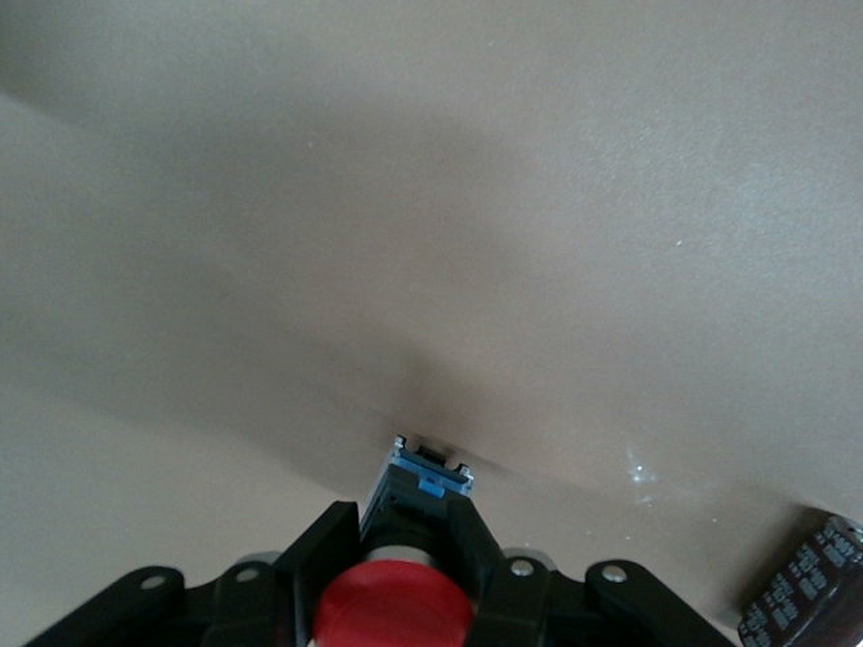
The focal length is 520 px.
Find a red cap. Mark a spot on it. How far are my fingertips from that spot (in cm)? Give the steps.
Where the fingertips would meet: at (402, 526), depth ≈ 16.4 cm
Red cap: at (387, 603), depth ≈ 10.9 cm
Forward = object depth − fingertip depth = 10.9 − 16.4 = -5.5 cm
Right of the fingertips ≈ 0.0 cm
Down from the fingertips ≈ -0.5 cm
Distance = √(forward² + right² + down²) = √((-5.5)² + 0.0² + (-0.5)²) = 5.5 cm
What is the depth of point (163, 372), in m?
0.197
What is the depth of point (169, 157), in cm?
17.1
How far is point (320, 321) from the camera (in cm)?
18.5
